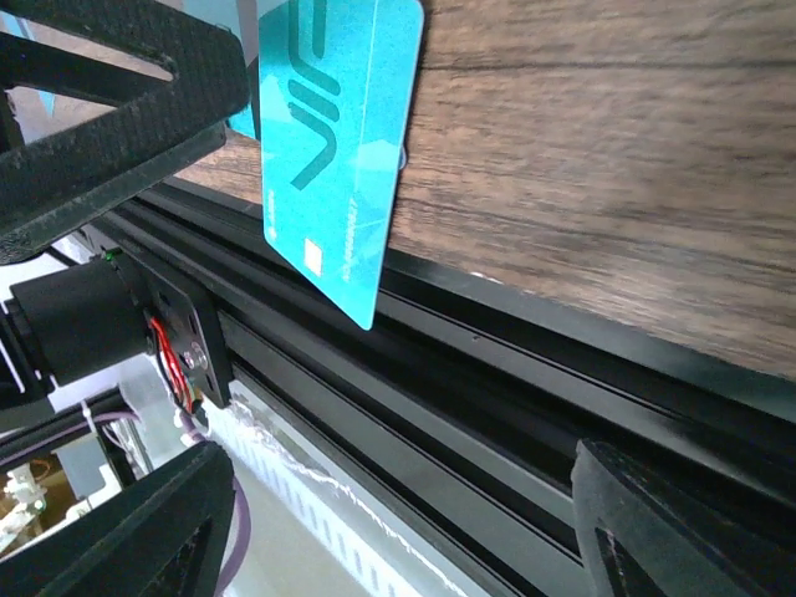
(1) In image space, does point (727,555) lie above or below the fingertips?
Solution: Point (727,555) appears below the fingertips in the photo.
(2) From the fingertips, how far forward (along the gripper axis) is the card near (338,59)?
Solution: It's 49 millimetres.
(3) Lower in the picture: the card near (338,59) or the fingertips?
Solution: The fingertips are lower in the picture.
